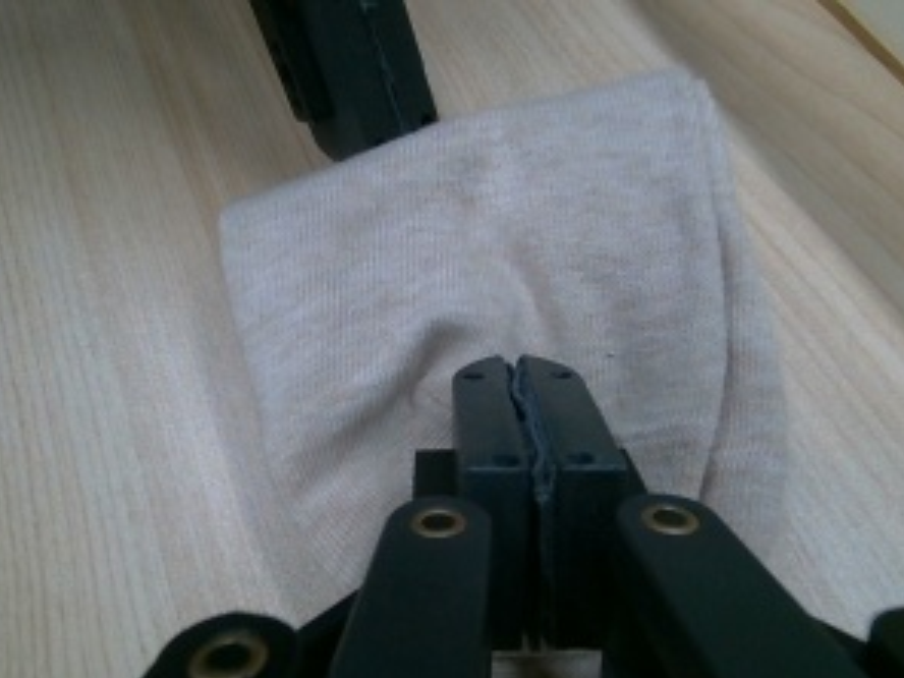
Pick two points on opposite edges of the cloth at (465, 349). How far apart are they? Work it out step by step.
Actual span ~ 9.0 cm
Opposite edges: (249, 387), (760, 299)
Span in the image = sqrt((760 - 249)**2 + (387 - 299)**2) = 519 px
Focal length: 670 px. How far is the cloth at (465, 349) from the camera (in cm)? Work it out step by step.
Distance = focal length * actual span / span in the image = 670 * 9.0 / 519 = 11.6 cm
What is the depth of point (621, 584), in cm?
6.1
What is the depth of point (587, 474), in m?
0.063
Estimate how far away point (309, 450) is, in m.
0.096
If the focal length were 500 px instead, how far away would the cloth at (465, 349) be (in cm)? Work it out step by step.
Distance = focal length * actual span / span in the image = 500 * 9.0 / 519 = 8.7 cm
